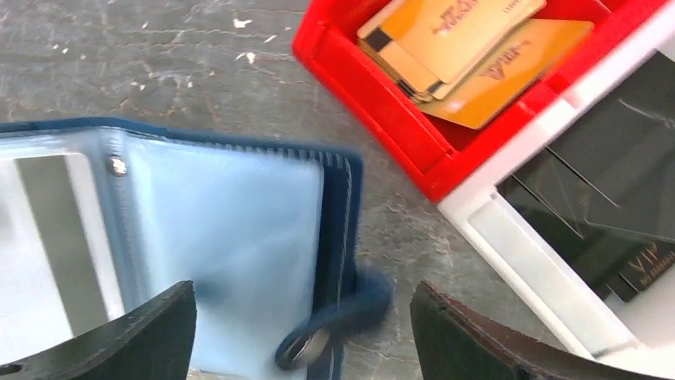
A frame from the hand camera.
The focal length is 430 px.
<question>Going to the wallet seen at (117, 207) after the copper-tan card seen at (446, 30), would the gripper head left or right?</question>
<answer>Left.</answer>
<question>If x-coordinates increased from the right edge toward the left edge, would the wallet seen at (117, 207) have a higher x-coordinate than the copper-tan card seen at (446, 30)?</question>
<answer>Yes.</answer>
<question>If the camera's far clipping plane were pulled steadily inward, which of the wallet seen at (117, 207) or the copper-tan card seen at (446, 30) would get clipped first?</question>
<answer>The copper-tan card.</answer>
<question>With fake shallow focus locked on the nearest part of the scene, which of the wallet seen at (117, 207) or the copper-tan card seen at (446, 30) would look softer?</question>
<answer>The copper-tan card.</answer>
